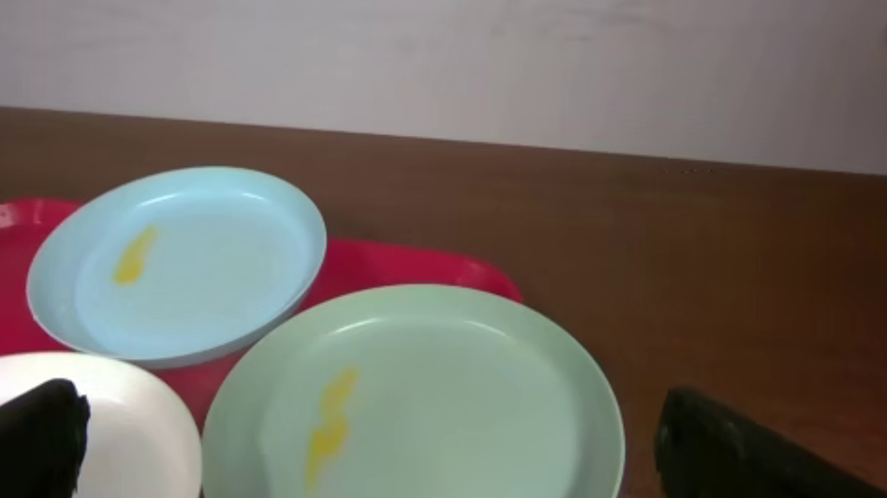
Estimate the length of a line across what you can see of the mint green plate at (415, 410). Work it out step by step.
Physical span ≈ 18.5 cm
Edge pixels: (212, 406), (616, 406)
Apparent span = 616 - 212 = 404 px
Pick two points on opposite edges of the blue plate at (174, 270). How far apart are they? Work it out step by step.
Physical span ≈ 18.4 cm
Edge pixels: (33, 316), (322, 220)
Apparent span = √((322 - 33)² + (316 - 220)²) = 305 px
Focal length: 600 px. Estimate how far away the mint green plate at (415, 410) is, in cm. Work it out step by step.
Distance from the camera = focal length · physical span / apparent span = 600 · 18.5 / 404 = 27.5 cm
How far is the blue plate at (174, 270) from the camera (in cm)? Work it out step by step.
Distance from the camera = focal length · physical span / apparent span = 600 · 18.4 / 305 = 36.2 cm
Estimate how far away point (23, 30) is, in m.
0.66
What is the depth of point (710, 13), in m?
0.54
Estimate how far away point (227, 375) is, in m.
0.33
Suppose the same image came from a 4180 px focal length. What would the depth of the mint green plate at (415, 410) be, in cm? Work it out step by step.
Distance from the camera = focal length · physical span / apparent span = 4180 · 18.5 / 404 = 191.4 cm
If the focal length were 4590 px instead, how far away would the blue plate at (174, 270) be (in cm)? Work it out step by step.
Distance from the camera = focal length · physical span / apparent span = 4590 · 18.4 / 305 = 276.9 cm
